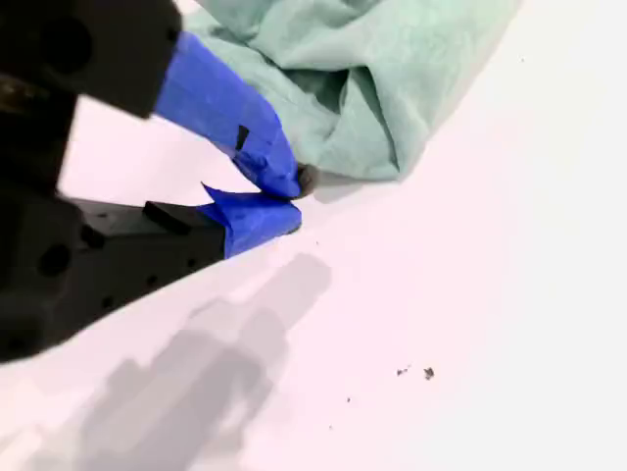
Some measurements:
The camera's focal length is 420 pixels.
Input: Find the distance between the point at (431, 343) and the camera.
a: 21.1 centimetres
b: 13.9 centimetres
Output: b
